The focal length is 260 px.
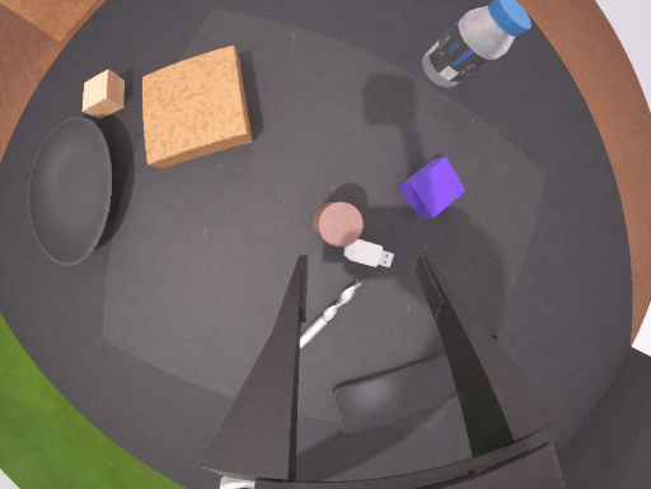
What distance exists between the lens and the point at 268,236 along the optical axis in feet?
0.663

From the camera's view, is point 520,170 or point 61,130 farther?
point 520,170

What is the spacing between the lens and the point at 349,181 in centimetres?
20.3

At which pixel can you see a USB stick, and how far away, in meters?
(368, 254), 0.205 meters

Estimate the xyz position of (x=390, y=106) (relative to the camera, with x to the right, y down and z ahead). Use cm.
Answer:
(5.6, -11.8, 19.8)

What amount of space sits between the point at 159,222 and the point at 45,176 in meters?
0.161

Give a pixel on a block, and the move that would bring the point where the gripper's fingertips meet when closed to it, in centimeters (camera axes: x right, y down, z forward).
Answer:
(432, 189), offset (6.0, -5.4, 3.3)

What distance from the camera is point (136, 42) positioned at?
15.5cm

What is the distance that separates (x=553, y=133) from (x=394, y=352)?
337mm

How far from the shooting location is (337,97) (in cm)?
19.2

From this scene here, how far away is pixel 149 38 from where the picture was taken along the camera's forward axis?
0.516ft

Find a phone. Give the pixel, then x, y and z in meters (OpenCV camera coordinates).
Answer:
(394, 394), at (0.071, 0.153, 0.232)

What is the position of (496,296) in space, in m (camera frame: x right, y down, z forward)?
(0.187, 0.056, 0.241)

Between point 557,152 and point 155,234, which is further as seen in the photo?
point 557,152

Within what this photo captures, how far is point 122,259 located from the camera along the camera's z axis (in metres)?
0.187

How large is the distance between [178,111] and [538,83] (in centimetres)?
40.4

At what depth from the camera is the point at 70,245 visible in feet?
0.546

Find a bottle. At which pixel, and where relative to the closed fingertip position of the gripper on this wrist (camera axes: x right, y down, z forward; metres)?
(474, 41), offset (0.084, -0.156, -0.029)

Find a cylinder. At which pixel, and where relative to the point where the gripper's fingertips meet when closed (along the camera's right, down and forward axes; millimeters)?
(338,223), offset (-15, -24, 10)

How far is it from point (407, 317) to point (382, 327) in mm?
26

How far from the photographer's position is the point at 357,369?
23.1 cm

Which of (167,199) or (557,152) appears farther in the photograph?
(557,152)

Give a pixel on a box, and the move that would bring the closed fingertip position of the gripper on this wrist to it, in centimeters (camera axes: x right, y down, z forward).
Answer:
(195, 108), offset (-11.6, -10.8, 0.0)
